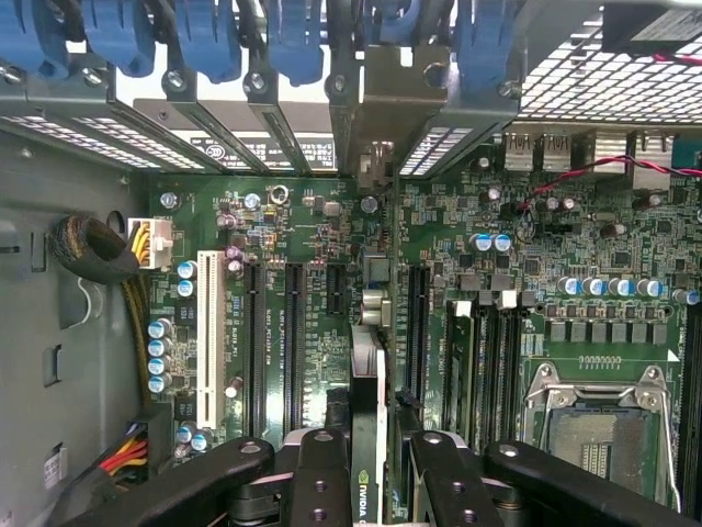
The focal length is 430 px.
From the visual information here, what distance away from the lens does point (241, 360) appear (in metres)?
0.219

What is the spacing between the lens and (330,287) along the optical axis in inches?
8.52

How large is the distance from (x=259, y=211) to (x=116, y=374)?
103 mm

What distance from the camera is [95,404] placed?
18.7 cm

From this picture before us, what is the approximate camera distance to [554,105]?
0.528 feet

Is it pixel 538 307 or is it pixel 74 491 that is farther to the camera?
pixel 538 307

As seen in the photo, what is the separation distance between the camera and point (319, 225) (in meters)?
0.217

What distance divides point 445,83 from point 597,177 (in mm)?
132

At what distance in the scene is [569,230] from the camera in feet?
0.691

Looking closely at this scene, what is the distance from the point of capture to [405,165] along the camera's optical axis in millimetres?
177

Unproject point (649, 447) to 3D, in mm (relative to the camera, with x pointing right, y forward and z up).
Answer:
(155, 221, -93)

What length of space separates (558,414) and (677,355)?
0.069 m

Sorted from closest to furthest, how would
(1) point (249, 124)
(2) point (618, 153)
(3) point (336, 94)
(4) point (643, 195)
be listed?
(3) point (336, 94)
(1) point (249, 124)
(2) point (618, 153)
(4) point (643, 195)

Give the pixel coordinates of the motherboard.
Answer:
(483, 331)

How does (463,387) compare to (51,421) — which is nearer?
(51,421)

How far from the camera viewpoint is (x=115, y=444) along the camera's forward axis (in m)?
0.191

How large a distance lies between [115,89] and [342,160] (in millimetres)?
94

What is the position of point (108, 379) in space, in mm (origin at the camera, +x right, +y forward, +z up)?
(-110, 195, -50)
